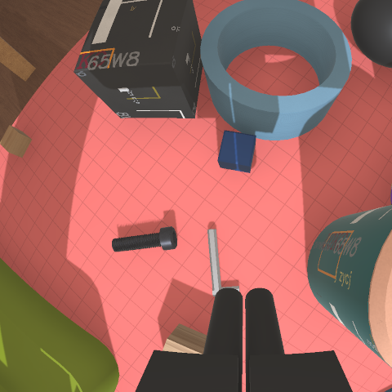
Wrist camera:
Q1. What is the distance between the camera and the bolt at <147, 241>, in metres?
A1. 0.188 metres

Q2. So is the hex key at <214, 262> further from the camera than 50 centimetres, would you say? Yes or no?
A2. No

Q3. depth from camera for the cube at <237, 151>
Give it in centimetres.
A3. 17.5 centimetres

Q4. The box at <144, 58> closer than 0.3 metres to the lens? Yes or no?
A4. Yes

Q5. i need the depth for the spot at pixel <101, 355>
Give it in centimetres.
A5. 18.2 centimetres

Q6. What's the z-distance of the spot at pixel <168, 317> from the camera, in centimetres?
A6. 19.0 centimetres

